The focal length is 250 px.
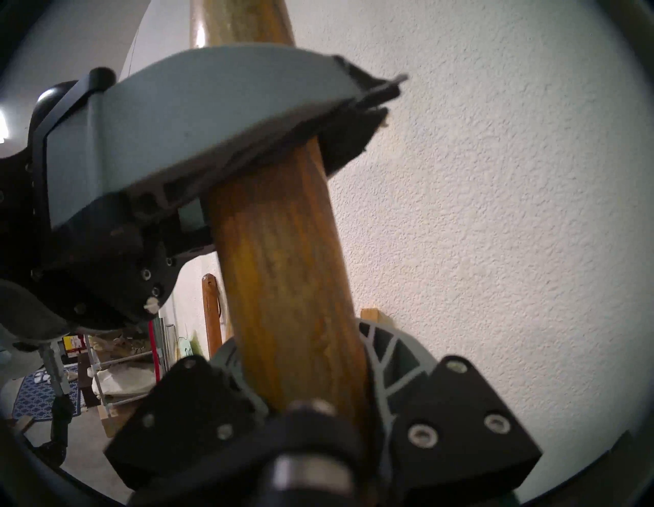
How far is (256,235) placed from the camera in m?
0.065

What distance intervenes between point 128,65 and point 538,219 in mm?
2655

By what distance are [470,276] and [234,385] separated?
219mm

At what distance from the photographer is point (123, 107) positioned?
4.1 centimetres

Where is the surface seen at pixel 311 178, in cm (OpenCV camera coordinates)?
(-0.3, -2.0, 6.9)

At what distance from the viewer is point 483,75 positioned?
0.191 metres

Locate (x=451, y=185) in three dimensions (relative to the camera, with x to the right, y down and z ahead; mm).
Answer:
(119, -59, 223)

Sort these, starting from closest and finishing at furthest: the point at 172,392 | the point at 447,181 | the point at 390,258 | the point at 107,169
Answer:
the point at 107,169 < the point at 172,392 < the point at 447,181 < the point at 390,258

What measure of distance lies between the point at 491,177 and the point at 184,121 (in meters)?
0.235

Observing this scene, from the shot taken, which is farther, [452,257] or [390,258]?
[390,258]

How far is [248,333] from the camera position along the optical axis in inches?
2.66

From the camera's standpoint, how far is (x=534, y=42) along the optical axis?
0.154 meters

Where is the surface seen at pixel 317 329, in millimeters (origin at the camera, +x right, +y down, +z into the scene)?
(-2, 22, 66)

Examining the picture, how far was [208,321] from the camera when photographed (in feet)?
1.748

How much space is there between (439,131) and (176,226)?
23.6 centimetres

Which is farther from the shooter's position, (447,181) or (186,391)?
(447,181)

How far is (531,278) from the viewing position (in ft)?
0.604

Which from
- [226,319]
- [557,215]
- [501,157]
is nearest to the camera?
[557,215]

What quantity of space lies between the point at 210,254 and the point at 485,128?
580 millimetres

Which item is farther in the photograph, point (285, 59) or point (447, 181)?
point (447, 181)

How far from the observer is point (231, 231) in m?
0.067

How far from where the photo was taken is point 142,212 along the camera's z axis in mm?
55

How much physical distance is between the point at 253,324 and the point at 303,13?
0.457 metres
